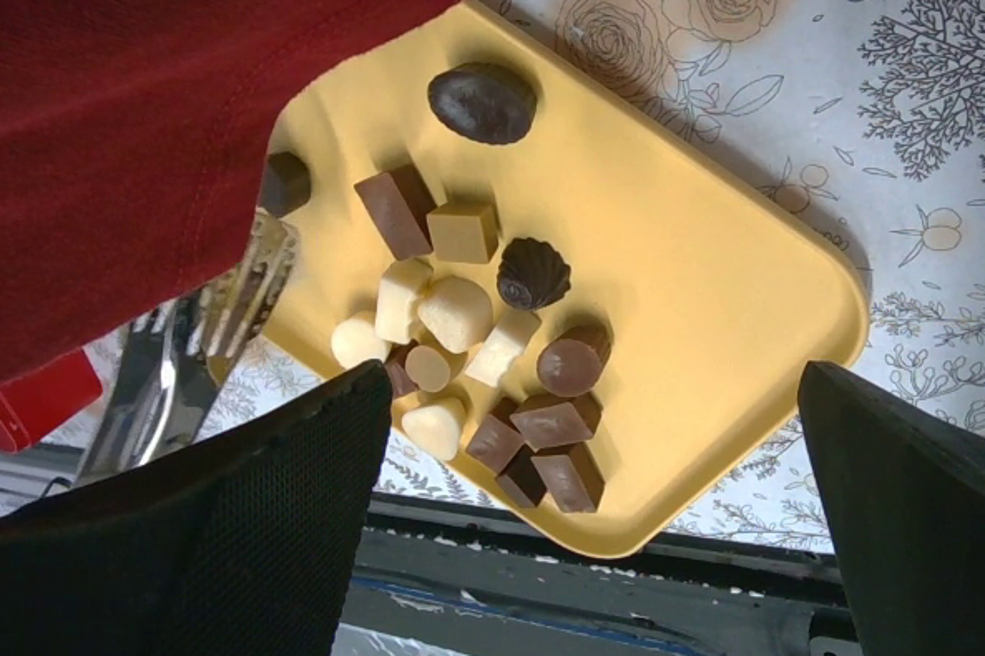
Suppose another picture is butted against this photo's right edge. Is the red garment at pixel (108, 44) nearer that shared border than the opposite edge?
no
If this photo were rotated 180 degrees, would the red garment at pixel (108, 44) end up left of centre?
no
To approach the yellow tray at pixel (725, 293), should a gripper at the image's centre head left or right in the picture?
right
